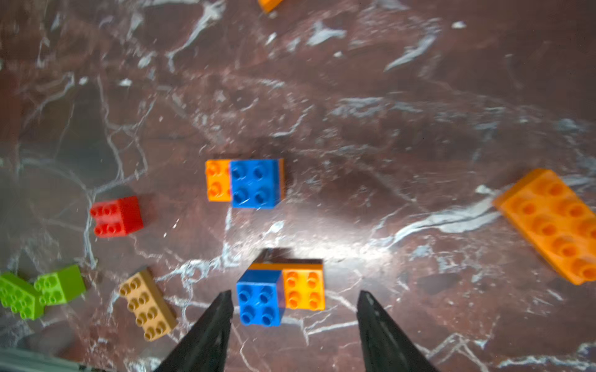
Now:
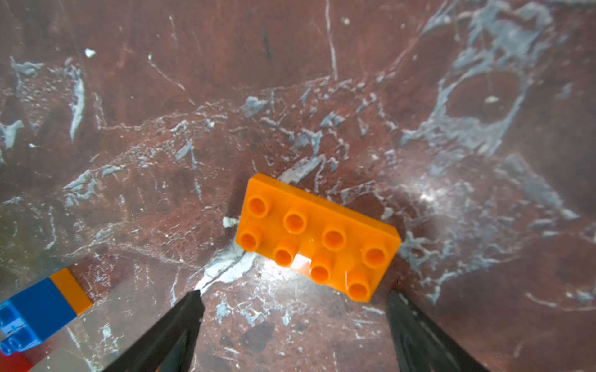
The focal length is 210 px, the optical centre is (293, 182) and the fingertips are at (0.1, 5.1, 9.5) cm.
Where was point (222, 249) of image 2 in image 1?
[461, 206]
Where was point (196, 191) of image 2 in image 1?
[472, 157]
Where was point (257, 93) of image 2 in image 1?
[575, 119]
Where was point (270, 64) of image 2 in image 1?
out of view
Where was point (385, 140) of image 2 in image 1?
out of view
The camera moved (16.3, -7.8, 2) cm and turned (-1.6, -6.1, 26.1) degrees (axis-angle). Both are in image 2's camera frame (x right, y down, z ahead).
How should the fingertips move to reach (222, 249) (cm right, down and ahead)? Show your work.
Match in image 1: (461, 206)
Lens distortion: small
Corrected for the turn = (461, 206) rotated by (1.6, 6.1, -26.1) degrees = (492, 113)
Shift in x = 492 − 222 = 270 px
Pixels from centre = 492 − 293 = 199 px
Depth = (focal length × move right − pixels from centre × move ahead) ÷ shift = (210 × 16.3 − 199 × 2) ÷ 270 = (3423 − 398) ÷ 270 = 3025 ÷ 270 = 11.2 cm
Right of the camera ≈ -3.8 cm
Down from the camera ≈ 3.3 cm
Offset = (right, down, depth) − fingertips = (-3.8, 3.3, 11.2) − (0.1, 5.1, 9.5) = (-3.9, -1.8, 1.7) cm
Would the fingertips close on that exact spot? no
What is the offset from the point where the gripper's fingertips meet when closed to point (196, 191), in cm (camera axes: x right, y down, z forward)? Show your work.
Match in image 1: (472, 157)
Lens distortion: small
Corrected for the turn = (472, 157) rotated by (1.6, 6.1, -26.1) degrees = (481, 58)
Shift in x = 481 − 196 = 285 px
Pixels from centre = 481 − 293 = 188 px
Depth = (focal length × move right − pixels from centre × move ahead) ÷ shift = (210 × 16.3 − 188 × 2) ÷ 285 = (3423 − 376) ÷ 285 = 3047 ÷ 285 = 10.7 cm
Right of the camera = (x − centre x) × depth ÷ focal length = (196 − 293) × 10.7 ÷ 210 = -4.9 cm
Down from the camera = (y − centre y) × depth ÷ focal length = (191 − 182) × 10.7 ÷ 210 = 0.5 cm
Offset = (right, down, depth) − fingertips = (-4.9, 0.5, 10.7) − (0.1, 5.1, 9.5) = (-5.0, -4.6, 1.2) cm
Would the fingertips close on that exact spot? no
